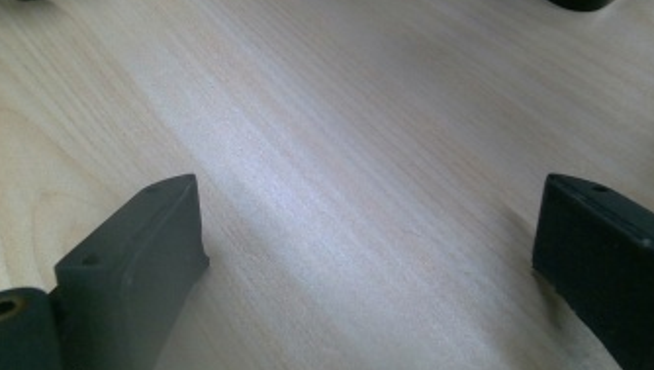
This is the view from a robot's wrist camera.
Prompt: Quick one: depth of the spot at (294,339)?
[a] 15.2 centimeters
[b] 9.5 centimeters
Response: [b]

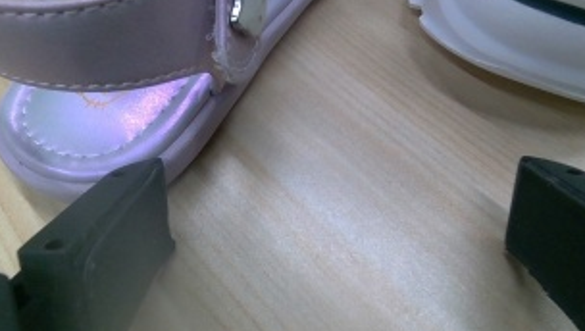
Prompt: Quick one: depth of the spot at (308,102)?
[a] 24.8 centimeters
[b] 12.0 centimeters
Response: [b]

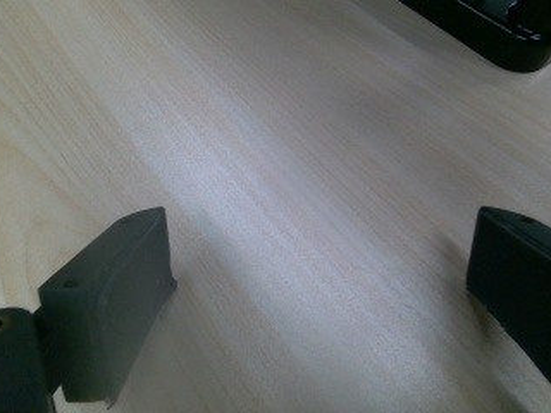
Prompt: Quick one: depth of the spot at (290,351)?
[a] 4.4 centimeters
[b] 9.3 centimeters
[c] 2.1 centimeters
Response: [b]

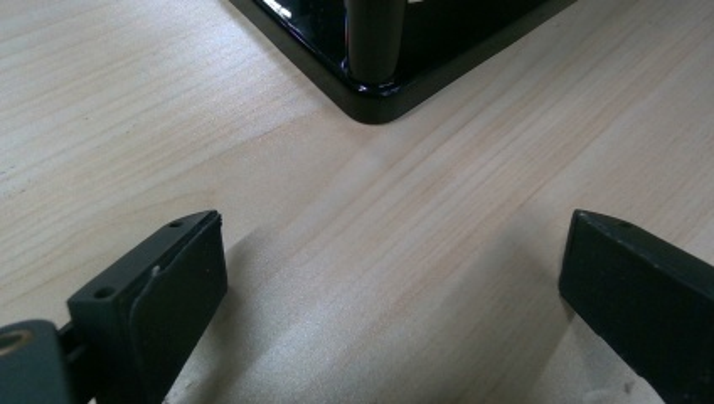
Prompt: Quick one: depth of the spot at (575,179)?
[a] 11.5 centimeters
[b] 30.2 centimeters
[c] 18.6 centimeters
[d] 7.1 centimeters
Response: [a]

